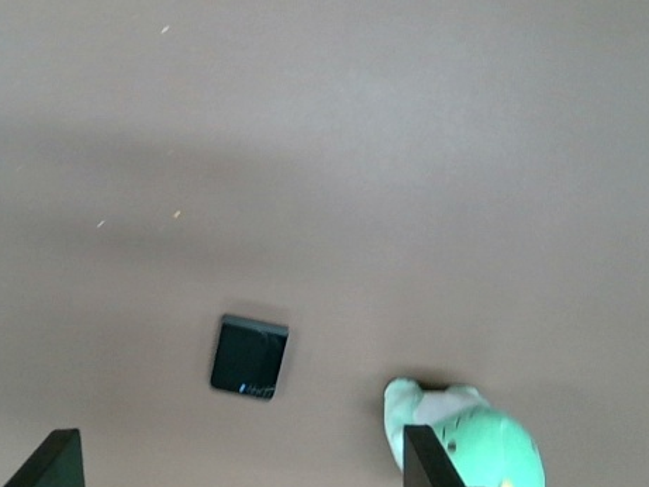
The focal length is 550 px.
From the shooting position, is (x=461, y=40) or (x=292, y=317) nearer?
(x=461, y=40)

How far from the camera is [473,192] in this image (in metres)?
0.568

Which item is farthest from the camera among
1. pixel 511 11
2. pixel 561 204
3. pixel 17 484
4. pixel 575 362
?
pixel 575 362

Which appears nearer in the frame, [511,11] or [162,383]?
[511,11]

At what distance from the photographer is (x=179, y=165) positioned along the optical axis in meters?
0.541

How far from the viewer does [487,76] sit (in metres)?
0.545

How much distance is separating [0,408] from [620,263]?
69.1 centimetres

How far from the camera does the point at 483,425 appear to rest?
0.455 meters

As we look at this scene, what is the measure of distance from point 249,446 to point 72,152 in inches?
14.67

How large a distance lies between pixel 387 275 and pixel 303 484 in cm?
26.4

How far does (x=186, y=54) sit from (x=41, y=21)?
144 mm

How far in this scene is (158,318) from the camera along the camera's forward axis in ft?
1.877

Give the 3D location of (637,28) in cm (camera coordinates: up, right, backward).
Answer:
(20.7, 30.1, -54.6)

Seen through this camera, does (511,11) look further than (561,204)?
No

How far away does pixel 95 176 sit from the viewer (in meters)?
0.536

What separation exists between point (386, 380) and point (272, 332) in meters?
0.137

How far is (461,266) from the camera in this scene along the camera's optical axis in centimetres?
58.3

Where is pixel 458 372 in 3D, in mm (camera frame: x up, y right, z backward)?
(-140, 145, -608)

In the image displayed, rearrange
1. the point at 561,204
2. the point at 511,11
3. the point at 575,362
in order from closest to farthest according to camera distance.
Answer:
the point at 511,11 → the point at 561,204 → the point at 575,362

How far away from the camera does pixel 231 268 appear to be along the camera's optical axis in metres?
0.567

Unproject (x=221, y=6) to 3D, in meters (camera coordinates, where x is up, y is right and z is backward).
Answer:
(0.228, -0.099, -0.513)

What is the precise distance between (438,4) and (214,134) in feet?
0.818

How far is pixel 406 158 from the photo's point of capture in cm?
55.6
